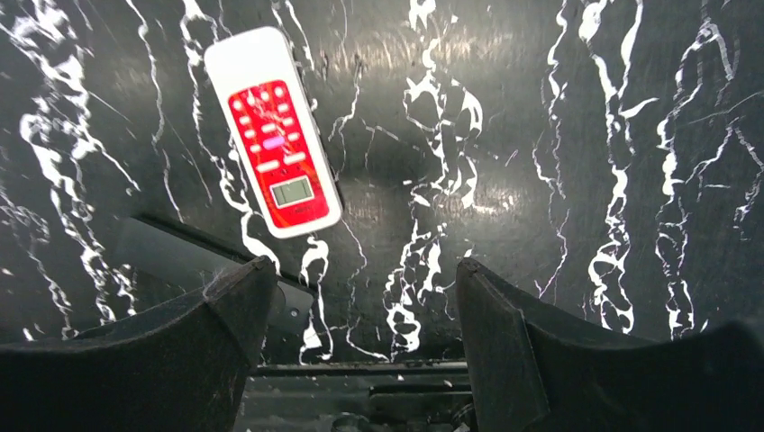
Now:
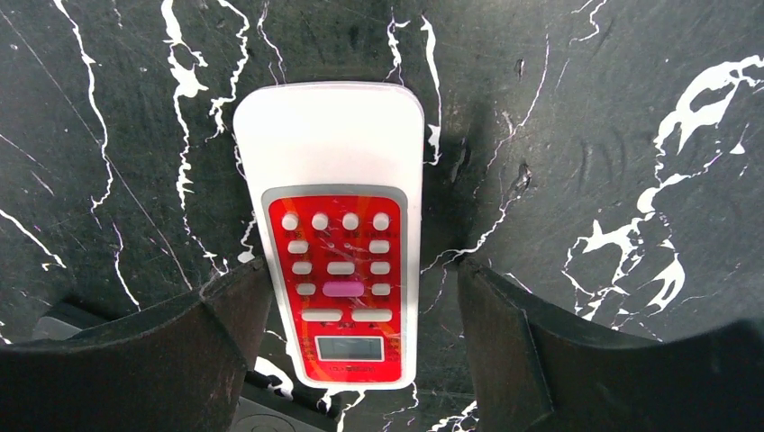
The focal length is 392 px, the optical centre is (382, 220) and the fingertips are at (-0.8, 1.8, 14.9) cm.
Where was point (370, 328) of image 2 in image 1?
[298, 170]
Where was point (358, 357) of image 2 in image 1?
[299, 199]
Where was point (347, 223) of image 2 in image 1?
[264, 98]
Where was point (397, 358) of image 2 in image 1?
[321, 192]
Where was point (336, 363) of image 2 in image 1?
[288, 207]
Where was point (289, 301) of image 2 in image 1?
[250, 161]
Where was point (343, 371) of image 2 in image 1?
[294, 214]
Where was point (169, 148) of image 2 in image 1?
[188, 95]
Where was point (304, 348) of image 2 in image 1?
[267, 199]
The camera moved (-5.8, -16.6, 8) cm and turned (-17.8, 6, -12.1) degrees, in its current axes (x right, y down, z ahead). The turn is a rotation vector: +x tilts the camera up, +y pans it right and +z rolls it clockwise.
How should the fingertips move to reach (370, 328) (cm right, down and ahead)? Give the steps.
Match in image 1: (298, 170)
Lens distortion: small
With the camera's turn undone = (298, 170) rotated by (17.8, -6, 12.1) degrees = (271, 9)
Parallax in y = 9 − 328 = -319 px
Pixels from centre = 9 − 220 = -211 px
Depth = (focal length × move down − pixels from centre × move ahead) / parallax = (392 × (-16.6) − (-211) × 8) / (-319) = (-6507.2 − (-1688)) / (-319) = -4819.2 / (-319) = 15.1 cm
Right of the camera = (x − centre x) × depth / focal length = (370 − 382) × 15.1 / 392 = -0.5 cm
Down from the camera = (y − centre y) × depth / focal length = (328 − 220) × 15.1 / 392 = 4.2 cm
From the fingertips = (right, down, depth) − fingertips = (-0.5, 4.2, 15.1) − (-0.8, 1.8, 14.9) = (0.3, 2.4, 0.2) cm
If I closed now, would that point be between the fingertips? maybe
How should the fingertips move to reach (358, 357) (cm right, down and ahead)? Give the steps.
Match in image 1: (299, 199)
Lens distortion: small
With the camera's turn undone = (299, 199) rotated by (17.8, -6, 12.1) degrees = (267, 45)
Parallax in y = 45 − 357 = -312 px
Pixels from centre = 45 − 220 = -175 px
Depth = (focal length × move down − pixels from centre × move ahead) / parallax = (392 × (-16.6) − (-175) × 8) / (-312) = (-6507.2 − (-1400)) / (-312) = -5107.2 / (-312) = 16.4 cm
Right of the camera = (x − centre x) × depth / focal length = (358 − 382) × 16.4 / 392 = -1.0 cm
Down from the camera = (y − centre y) × depth / focal length = (357 − 220) × 16.4 / 392 = 5.7 cm
From the fingertips = (right, down, depth) − fingertips = (-1.0, 5.7, 16.4) − (-0.8, 1.8, 14.9) = (-0.2, 3.9, 1.5) cm
If I closed now, would that point be between the fingertips? no
